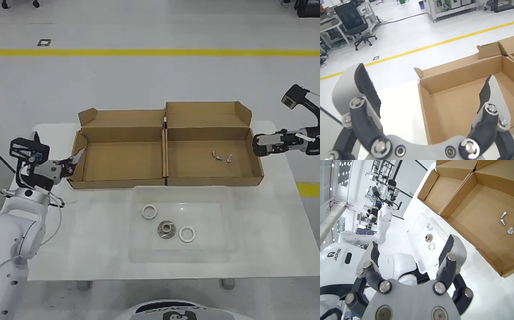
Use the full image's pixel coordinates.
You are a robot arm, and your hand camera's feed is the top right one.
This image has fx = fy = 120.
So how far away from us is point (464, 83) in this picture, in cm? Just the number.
42.8
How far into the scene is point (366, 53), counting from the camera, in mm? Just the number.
2594
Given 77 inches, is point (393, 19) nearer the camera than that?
Nope.
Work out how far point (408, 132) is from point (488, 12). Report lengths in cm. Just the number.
318.2
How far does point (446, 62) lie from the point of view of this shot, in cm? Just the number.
166.4
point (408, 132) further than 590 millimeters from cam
Nope.
